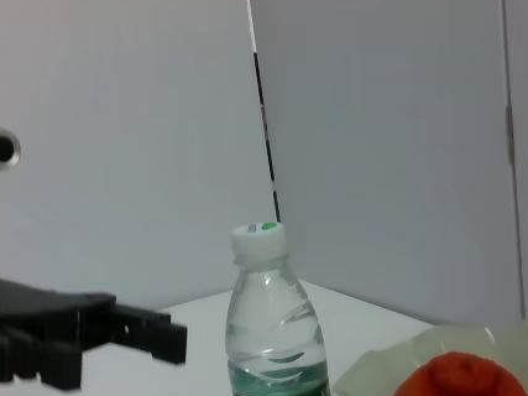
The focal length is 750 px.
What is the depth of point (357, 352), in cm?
70.2
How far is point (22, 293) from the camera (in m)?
0.40
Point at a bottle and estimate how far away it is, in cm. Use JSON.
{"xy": [273, 332], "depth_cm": 43.0}
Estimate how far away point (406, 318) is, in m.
0.77
